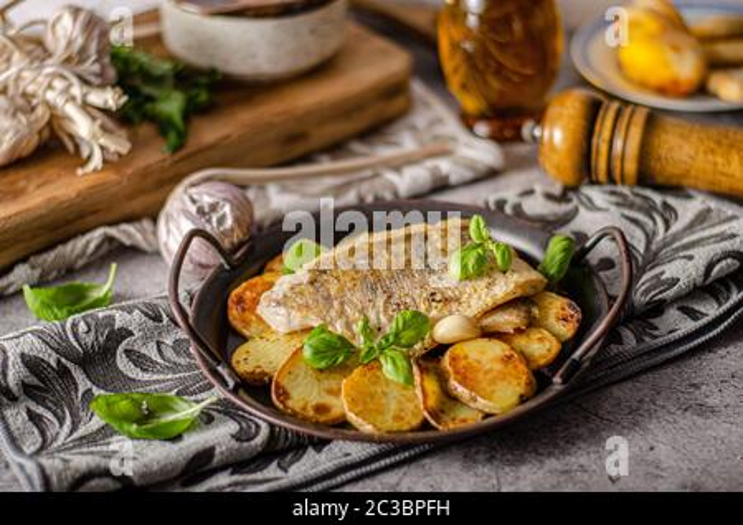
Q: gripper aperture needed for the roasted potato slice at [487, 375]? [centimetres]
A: 5.2 centimetres
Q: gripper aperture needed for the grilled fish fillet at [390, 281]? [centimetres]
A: 7.1 centimetres
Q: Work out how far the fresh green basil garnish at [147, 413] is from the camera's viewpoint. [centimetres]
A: 84.3 centimetres
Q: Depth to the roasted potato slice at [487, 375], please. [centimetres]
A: 81.5 centimetres
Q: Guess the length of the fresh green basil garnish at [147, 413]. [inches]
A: 2.6 inches
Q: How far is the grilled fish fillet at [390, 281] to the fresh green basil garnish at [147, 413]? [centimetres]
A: 15.5 centimetres
